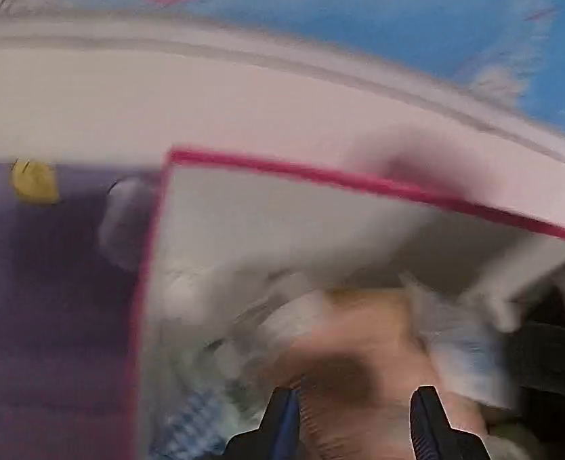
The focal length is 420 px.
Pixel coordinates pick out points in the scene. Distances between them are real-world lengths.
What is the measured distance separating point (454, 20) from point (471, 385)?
18.9cm

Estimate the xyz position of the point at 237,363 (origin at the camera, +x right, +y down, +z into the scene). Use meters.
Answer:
(-0.024, 0.066, 0.201)

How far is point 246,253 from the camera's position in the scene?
248 millimetres

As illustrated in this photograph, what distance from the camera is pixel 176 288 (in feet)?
0.821

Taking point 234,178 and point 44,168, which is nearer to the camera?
point 234,178

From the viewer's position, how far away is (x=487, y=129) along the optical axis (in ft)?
0.785

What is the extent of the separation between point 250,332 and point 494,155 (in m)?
0.194

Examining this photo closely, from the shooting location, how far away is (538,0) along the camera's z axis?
17.3 centimetres

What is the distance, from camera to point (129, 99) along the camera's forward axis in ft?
0.736

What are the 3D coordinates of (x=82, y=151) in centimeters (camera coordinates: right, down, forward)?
(-13.0, -5.3, 24.6)

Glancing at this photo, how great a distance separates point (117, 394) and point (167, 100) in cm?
16.6

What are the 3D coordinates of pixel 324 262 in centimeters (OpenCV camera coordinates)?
(2.6, 2.0, 25.7)

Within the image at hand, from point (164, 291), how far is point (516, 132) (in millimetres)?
245

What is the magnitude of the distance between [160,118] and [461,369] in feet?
0.702

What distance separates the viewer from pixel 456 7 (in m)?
0.185

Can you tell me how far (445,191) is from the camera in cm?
27.8

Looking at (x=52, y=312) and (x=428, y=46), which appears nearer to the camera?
(x=428, y=46)

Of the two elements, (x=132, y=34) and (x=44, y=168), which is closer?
(x=132, y=34)

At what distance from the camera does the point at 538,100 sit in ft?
0.718

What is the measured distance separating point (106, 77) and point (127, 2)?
46mm

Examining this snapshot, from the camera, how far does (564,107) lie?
8.66 inches
